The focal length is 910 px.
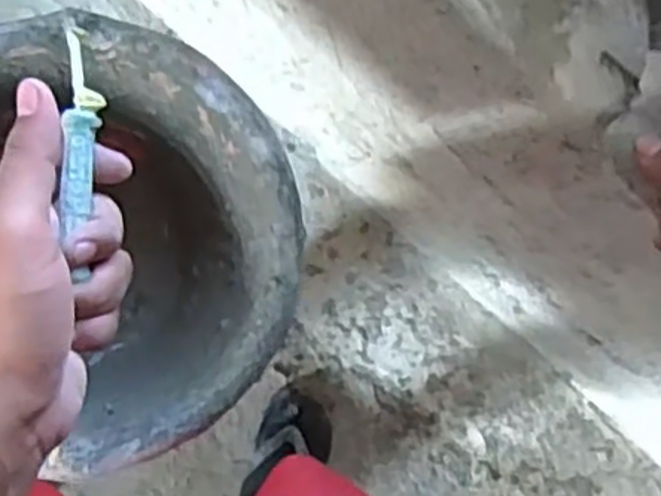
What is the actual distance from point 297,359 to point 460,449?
0.268 metres

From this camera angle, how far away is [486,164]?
935 millimetres

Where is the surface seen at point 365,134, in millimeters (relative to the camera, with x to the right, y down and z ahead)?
(39, -136, 1106)

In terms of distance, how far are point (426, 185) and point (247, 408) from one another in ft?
1.487

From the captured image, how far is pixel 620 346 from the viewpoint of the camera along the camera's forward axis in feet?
3.681

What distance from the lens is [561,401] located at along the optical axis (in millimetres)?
1404

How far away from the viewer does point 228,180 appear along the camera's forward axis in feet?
2.083

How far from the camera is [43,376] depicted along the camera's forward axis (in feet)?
1.052

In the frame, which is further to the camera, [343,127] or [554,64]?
[343,127]

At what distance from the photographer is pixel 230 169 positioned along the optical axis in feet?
2.060

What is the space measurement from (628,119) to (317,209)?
82.7 cm

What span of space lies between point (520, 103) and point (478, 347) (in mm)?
649

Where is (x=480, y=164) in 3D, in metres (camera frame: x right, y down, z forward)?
(0.145, -0.085, 0.945)

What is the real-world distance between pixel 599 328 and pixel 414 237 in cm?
30.5

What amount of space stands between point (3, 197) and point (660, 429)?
3.840ft

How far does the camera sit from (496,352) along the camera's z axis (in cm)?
138.8

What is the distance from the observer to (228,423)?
1334mm

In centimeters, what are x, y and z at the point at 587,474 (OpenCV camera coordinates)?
(35.5, 31.8, 142.9)

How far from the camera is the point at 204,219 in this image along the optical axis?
71.2 centimetres
